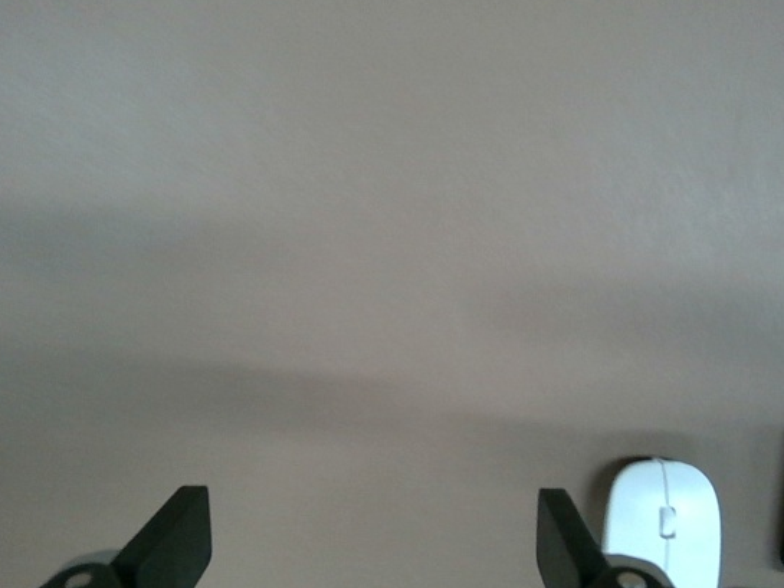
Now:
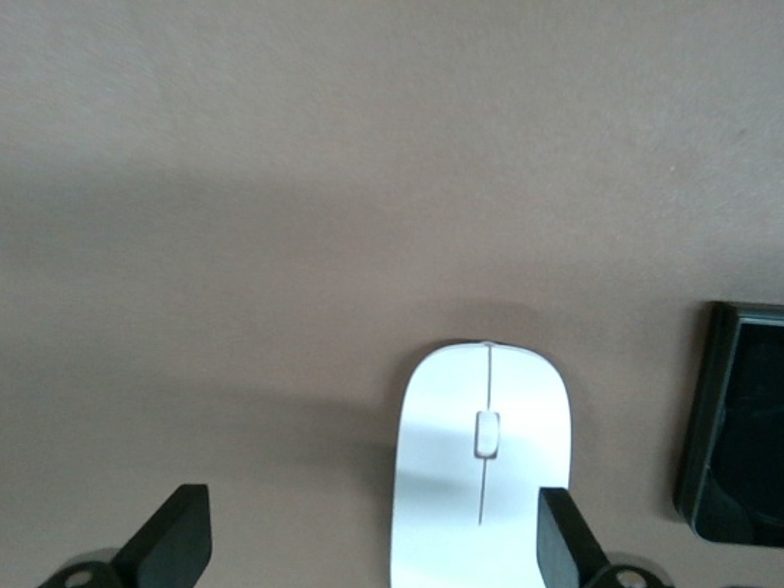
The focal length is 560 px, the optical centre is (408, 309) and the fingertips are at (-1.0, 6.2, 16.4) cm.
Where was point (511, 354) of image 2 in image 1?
[676, 468]
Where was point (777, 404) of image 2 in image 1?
out of view
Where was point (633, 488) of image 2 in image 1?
[753, 551]
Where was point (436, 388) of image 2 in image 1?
[632, 492]
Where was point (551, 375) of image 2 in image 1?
[704, 481]
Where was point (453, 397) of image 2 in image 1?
[644, 498]
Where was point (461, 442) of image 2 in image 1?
[650, 527]
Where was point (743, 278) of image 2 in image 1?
out of view
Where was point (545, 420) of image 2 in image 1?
[703, 511]
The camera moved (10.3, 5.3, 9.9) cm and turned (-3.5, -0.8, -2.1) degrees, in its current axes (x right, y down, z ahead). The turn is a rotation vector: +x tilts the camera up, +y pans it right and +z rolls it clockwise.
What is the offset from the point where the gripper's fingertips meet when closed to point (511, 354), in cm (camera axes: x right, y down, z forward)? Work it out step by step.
In image 1: (676, 468)
Lens distortion: small
Without the rotation = (676, 468) rotated by (3.5, 0.8, 2.1) degrees = (676, 442)
Disparity in x = 676 - 511 = 165 px
Pixels from centre = 676 - 408 = 268 px
Depth = (focal length × move right - pixels from centre × move ahead) / disparity = (560 × 10.3 - 268 × 9.9) / 165 = (5768 - 2653.2) / 165 = 3114.8 / 165 = 18.9 cm
Right of the camera = (x - centre x) × depth / focal length = (511 - 408) × 18.9 / 560 = 3.5 cm
Down from the camera = (y - centre y) × depth / focal length = (354 - 309) × 18.9 / 560 = 1.5 cm
From the fingertips = (right, down, depth) - fingertips = (3.5, 1.5, 18.9) - (-1.0, 6.2, 16.4) = (4.5, -4.7, 2.5) cm
If I closed now, would that point be between the fingertips? no
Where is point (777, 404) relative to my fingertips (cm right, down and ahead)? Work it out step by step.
In image 1: out of view, so can't triangulate
Estimated depth ≈ 18.1 cm
Right of the camera ≈ 12.1 cm
Down from the camera ≈ 3.1 cm
From the fingertips = (right, down, depth) - fingertips = (12.1, 3.1, 18.1) - (-1.0, 6.2, 16.4) = (13.1, -3.1, 1.7) cm
If I closed now, would that point be between the fingertips? no
